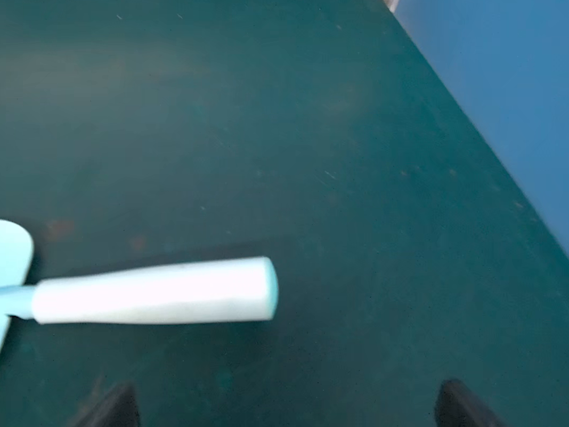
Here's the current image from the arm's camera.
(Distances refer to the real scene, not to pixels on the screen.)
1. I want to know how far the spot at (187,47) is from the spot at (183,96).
55 millimetres
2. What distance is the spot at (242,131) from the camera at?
242 millimetres
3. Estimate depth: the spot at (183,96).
251 millimetres
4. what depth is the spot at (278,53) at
296 millimetres
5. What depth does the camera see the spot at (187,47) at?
280 millimetres
